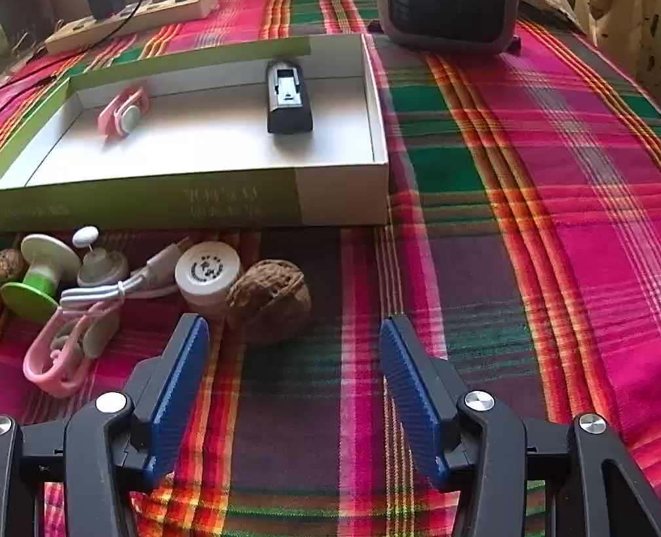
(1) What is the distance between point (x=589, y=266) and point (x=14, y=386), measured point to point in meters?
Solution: Roughly 0.269 m.
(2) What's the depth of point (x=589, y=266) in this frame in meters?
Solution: Roughly 0.161 m.
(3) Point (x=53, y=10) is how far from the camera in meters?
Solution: Roughly 0.485 m.
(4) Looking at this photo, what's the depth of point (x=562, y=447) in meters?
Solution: Roughly 0.070 m.
